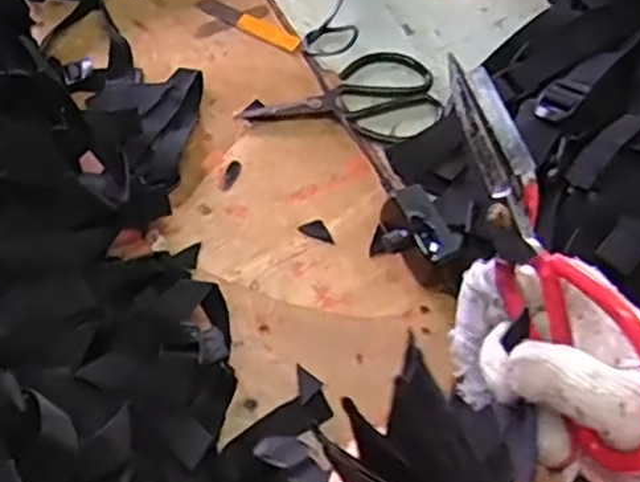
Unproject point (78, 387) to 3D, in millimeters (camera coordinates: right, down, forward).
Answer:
(-159, 96, 487)

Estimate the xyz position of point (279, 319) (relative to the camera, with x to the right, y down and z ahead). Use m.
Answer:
(-0.034, 0.064, 0.622)

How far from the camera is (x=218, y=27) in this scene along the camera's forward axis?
2.329ft

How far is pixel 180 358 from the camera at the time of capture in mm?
541

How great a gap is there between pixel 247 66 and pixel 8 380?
1.231 feet

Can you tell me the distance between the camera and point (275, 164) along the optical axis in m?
0.666

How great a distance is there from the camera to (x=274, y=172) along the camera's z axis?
0.664 m

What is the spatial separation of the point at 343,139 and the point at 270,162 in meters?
0.068

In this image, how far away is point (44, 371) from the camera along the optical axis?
47.7cm

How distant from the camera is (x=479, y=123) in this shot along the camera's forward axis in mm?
382

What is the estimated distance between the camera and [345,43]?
0.692 meters

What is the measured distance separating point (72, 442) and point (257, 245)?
0.240m

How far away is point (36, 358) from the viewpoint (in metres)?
0.476

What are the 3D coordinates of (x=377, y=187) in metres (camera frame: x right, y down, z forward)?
(0.049, -0.047, 0.657)

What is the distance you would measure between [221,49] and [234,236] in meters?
0.190

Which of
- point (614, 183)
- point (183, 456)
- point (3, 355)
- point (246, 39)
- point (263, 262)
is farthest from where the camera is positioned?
point (246, 39)

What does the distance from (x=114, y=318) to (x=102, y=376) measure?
4.1 centimetres

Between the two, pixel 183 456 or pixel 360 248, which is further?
pixel 360 248

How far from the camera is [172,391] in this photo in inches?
20.72

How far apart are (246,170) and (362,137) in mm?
110

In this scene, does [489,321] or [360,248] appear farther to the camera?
[360,248]

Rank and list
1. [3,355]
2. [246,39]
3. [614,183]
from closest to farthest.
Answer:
1. [3,355]
2. [614,183]
3. [246,39]

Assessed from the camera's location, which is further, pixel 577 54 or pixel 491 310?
pixel 577 54
